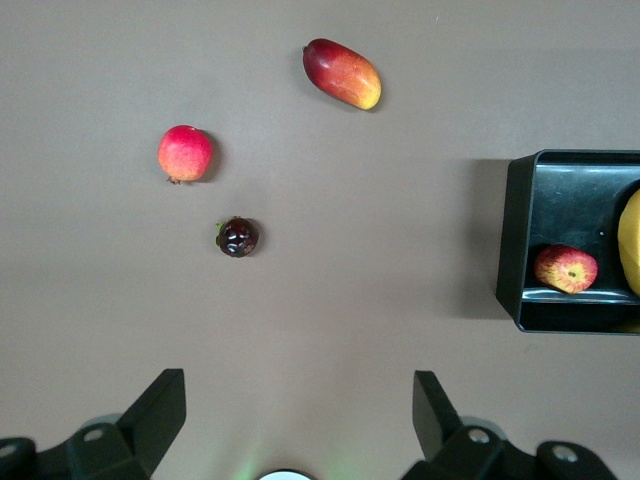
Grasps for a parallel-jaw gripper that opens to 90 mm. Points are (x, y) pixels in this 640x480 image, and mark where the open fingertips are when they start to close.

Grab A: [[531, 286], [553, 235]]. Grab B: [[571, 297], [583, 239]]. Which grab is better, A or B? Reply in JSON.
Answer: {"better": "B", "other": "slips"}

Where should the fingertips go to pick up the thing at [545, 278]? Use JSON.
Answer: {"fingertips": [[547, 293], [577, 241]]}

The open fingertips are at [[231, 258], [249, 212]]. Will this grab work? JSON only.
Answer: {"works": true}

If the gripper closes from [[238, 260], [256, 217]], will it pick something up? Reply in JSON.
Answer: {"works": true}

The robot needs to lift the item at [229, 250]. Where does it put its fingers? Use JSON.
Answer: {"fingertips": [[226, 214], [253, 257]]}

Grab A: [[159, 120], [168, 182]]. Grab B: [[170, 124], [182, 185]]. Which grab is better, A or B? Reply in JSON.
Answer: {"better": "B", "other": "slips"}

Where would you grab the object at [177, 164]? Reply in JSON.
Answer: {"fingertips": [[188, 184], [189, 122]]}

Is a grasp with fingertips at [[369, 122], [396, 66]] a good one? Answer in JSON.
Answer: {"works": false, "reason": "slips"}

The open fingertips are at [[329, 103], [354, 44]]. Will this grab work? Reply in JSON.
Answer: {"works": true}

